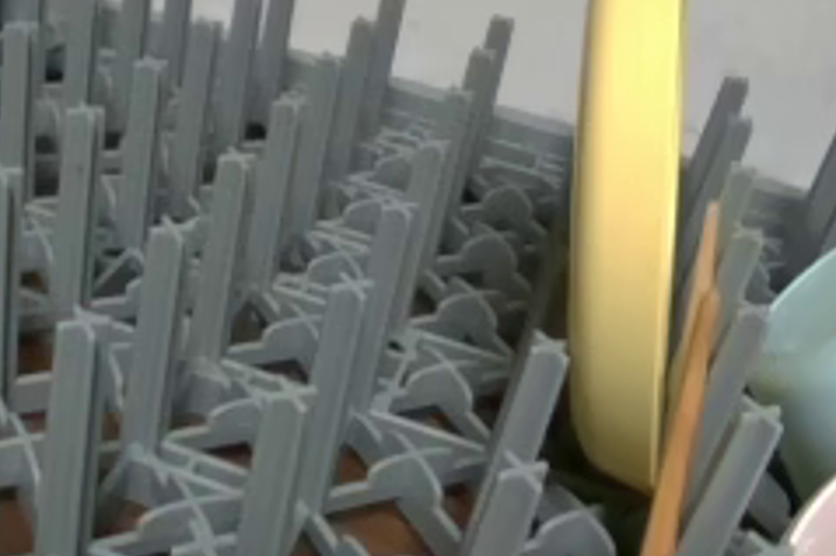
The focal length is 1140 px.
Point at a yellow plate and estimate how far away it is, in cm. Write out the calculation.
Location: (631, 50)
Opposite edges: (574, 173), (676, 179)
Size in the image = sqrt((676 - 574)^2 + (179 - 173)^2) = 102 px
Physical size: about 2.3 cm
Distance from the camera = focal length * physical size / size in the image = 1140 * 2.3 / 102 = 25.7 cm
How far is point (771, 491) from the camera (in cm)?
37.2
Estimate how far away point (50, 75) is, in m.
0.595
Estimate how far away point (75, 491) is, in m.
0.286
